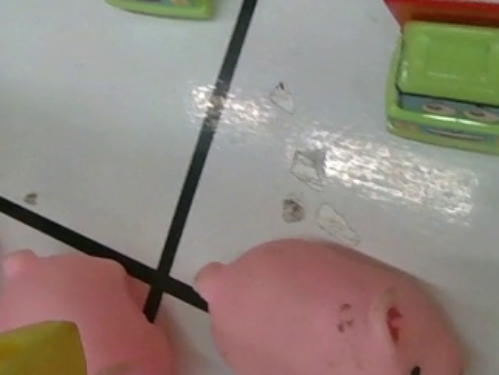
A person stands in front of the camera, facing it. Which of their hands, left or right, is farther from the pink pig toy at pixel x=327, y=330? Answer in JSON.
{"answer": "right"}
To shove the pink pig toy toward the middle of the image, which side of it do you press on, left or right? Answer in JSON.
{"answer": "right"}
